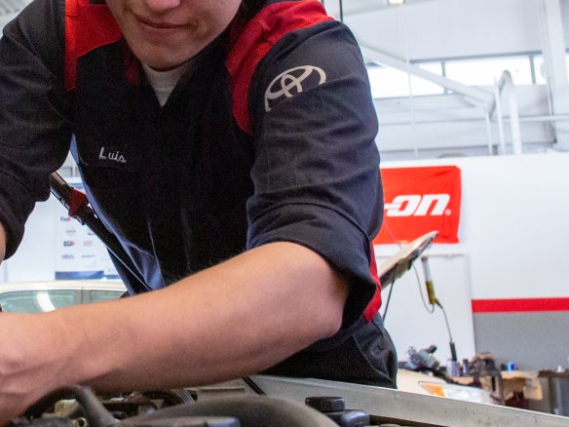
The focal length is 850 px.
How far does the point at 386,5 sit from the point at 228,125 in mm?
7541

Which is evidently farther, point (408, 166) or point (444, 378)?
point (408, 166)

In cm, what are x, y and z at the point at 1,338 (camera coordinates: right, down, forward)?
(-21, 9, 61)

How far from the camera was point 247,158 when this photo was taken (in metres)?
1.18

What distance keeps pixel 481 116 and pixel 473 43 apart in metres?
0.83

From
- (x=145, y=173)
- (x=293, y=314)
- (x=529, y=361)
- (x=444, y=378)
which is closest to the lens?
(x=293, y=314)

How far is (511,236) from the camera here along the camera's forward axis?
7206 millimetres

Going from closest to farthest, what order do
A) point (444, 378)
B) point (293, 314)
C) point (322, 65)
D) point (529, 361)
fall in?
point (293, 314), point (322, 65), point (444, 378), point (529, 361)

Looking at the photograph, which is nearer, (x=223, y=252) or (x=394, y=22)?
(x=223, y=252)

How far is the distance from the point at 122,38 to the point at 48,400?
0.59m

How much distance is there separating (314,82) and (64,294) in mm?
3532

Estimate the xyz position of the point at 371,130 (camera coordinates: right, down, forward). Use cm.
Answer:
(9, -10, 107)

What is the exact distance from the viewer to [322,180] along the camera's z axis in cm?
95

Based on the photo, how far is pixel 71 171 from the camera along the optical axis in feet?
27.5

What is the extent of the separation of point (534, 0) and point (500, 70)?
74cm

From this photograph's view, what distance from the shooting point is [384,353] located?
1.36m

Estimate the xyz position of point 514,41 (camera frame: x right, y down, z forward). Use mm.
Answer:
(2215, -1739, 9557)

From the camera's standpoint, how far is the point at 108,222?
1.37 meters

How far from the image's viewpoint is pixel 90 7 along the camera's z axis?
1203mm

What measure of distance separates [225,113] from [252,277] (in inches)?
16.1

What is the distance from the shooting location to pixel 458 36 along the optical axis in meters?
9.56

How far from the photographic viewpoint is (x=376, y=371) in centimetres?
128

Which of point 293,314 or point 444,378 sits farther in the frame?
point 444,378
